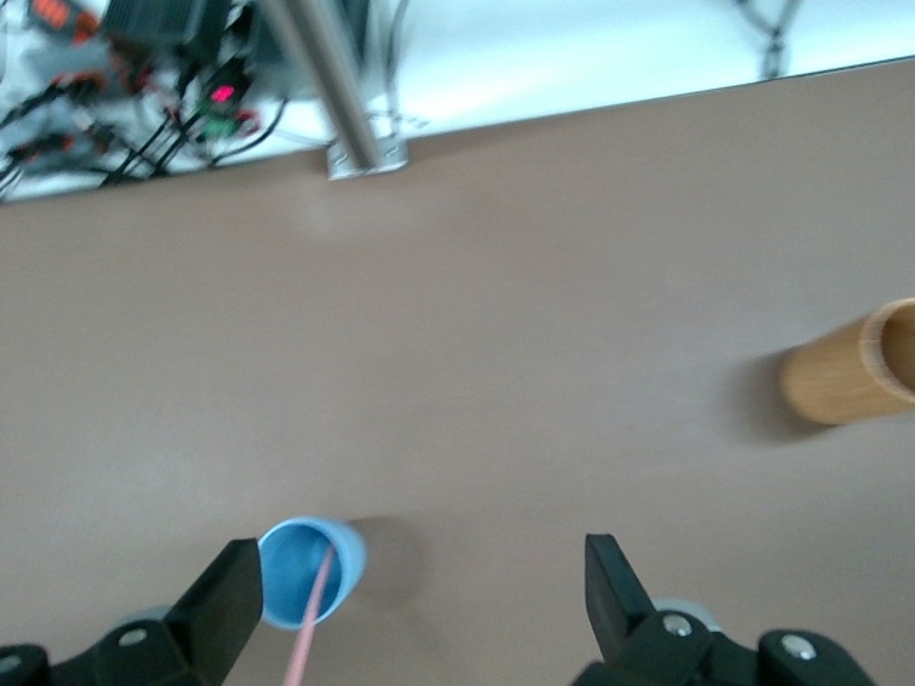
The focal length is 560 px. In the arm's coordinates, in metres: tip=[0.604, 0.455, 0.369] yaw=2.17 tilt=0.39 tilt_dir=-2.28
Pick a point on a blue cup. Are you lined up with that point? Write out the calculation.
Blue cup: pixel (293, 546)
Where the gripper would land: (488, 507)
Error right in the picture ≈ -0.175 m
Error up in the picture ≈ -0.032 m
Picture right, in the arm's axes = (cos(yaw), sin(yaw)) = (cos(2.17), sin(2.17)) = (-0.564, 0.826)
Picture up, in the arm's axes = (-sin(yaw), cos(yaw)) = (-0.826, -0.564)
Move = error right × picture right + error up × picture up = -0.175 × (-0.564, 0.826) + (-0.032) × (-0.826, -0.564) = (0.125, -0.127) m
New position = tip + move = (0.604, 0.455) + (0.125, -0.127) = (0.729, 0.328) m
Distance to move = √(0.125² + (-0.127)²) = 0.178 m
Lined up (within 0.02 m)? 0.178 ≥ 0.02, so no
